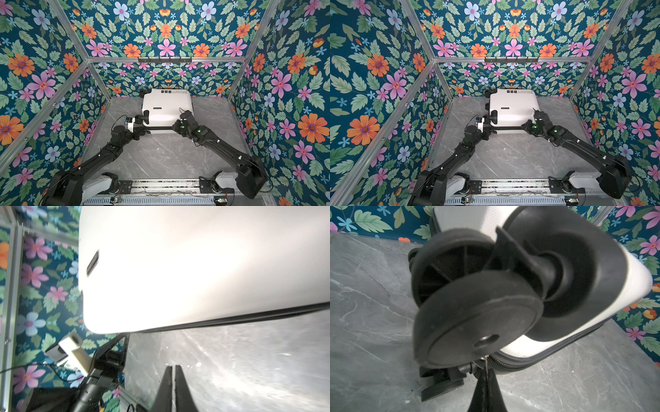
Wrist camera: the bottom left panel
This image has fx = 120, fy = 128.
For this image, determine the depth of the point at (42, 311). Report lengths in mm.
Somewhere near 509 millimeters.

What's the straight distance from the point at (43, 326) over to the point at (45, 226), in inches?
I get 16 inches.

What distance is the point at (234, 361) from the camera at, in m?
The camera is 0.24 meters from the point at (234, 361).

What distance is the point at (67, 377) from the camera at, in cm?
53 centimeters or so.

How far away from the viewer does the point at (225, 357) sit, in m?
0.25 meters from the camera.

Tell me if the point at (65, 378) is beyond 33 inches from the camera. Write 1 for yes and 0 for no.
0

